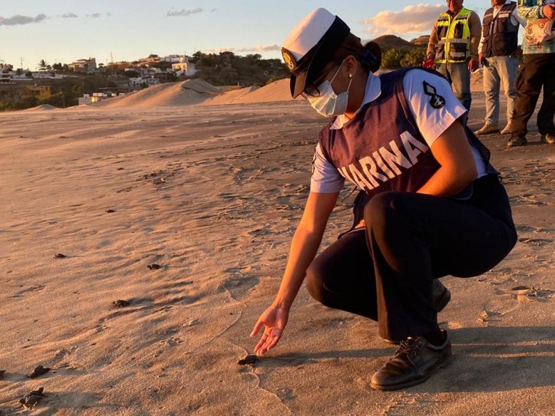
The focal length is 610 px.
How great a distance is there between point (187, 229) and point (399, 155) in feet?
8.76

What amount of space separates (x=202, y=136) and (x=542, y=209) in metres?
8.19

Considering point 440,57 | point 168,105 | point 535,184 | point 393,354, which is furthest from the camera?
point 168,105

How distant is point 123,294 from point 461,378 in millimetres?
1884

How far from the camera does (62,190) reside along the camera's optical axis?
6.87 m

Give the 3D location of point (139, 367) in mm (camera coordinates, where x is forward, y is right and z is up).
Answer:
(2439, -552, -635)

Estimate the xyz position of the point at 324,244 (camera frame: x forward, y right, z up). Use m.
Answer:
(3.98, 0.31, -0.24)

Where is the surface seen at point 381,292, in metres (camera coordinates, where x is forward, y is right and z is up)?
(2.09, 0.35, -0.29)

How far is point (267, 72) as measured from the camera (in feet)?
216

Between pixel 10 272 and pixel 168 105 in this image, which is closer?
pixel 10 272

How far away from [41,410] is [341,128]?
1.49 metres

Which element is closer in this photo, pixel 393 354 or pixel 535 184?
pixel 393 354

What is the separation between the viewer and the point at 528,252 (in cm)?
341

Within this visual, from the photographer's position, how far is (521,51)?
7.02 m

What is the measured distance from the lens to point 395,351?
2.41 m

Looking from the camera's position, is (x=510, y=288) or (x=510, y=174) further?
(x=510, y=174)

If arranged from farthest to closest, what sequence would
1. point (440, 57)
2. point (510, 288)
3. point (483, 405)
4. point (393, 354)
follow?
point (440, 57), point (510, 288), point (393, 354), point (483, 405)

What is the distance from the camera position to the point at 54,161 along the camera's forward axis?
9383mm

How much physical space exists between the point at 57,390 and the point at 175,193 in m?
3.82

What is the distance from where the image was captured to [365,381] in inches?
86.6

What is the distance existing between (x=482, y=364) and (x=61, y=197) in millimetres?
5202

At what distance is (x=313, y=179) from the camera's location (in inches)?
96.0

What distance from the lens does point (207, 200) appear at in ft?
18.3
